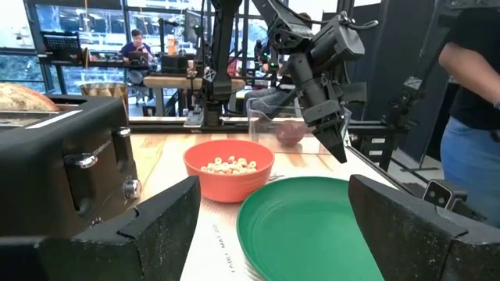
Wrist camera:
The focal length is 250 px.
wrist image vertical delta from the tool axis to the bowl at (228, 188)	131 millimetres down
